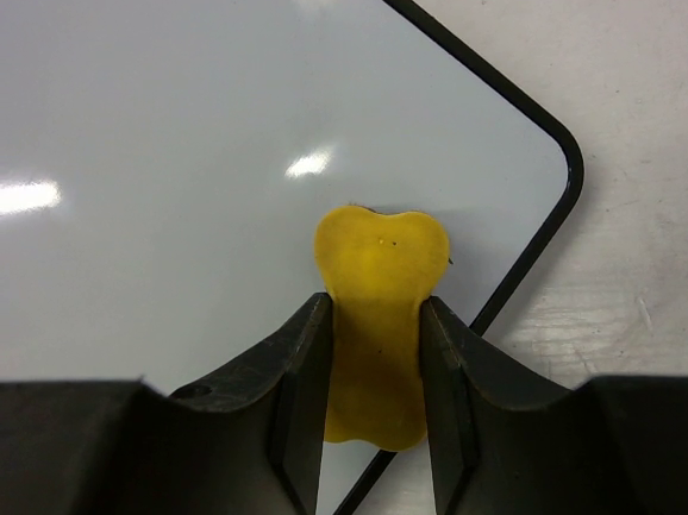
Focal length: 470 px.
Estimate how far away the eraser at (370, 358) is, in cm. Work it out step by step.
True size: about 6.8 cm
Edges: (361, 440), (386, 215)
Size in the image = sqrt((386 - 361)^2 + (440 - 215)^2) = 226 px
Distance from the camera = focal length * true size / size in the image = 470 * 6.8 / 226 = 14.1 cm
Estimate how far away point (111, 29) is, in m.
0.139
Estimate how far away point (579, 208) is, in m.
0.174
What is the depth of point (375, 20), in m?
0.145
